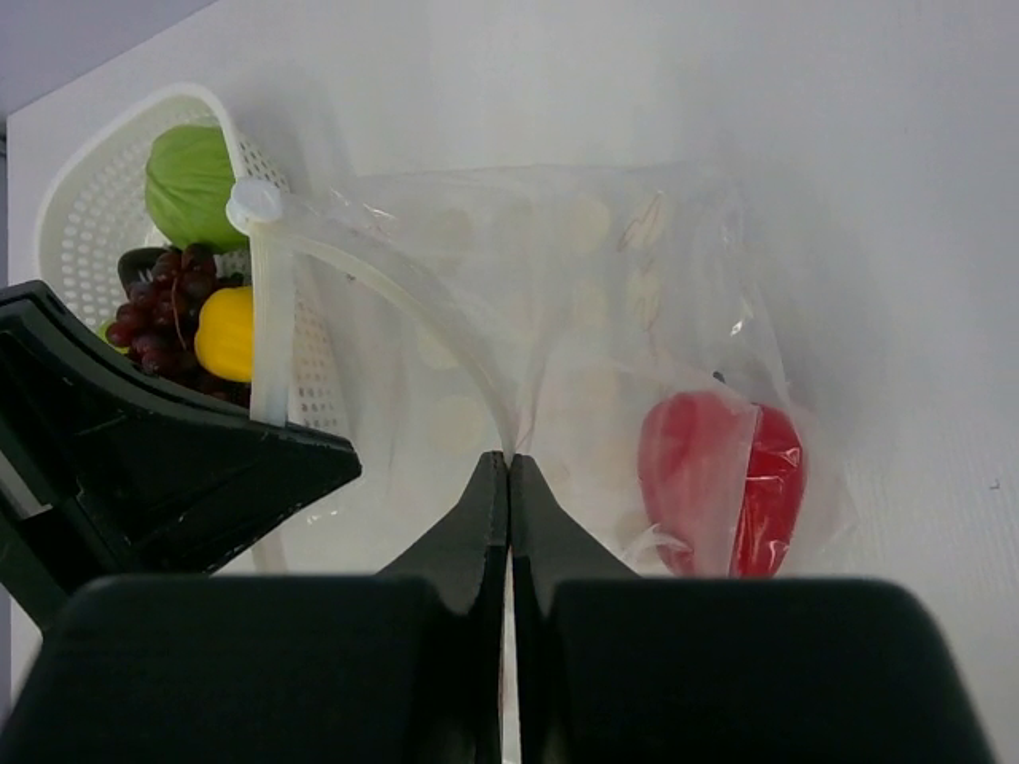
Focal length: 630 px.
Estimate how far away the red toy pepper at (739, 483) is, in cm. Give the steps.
Real span ≈ 8.1 cm
Edge pixels: (642, 483), (804, 483)
Span in pixels = 804 - 642 = 162 px
Distance = focal length × real span / span in pixels = 630 × 8.1 / 162 = 31.5 cm
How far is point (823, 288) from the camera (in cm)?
35.8
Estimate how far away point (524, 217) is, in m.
0.437
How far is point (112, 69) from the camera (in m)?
0.641
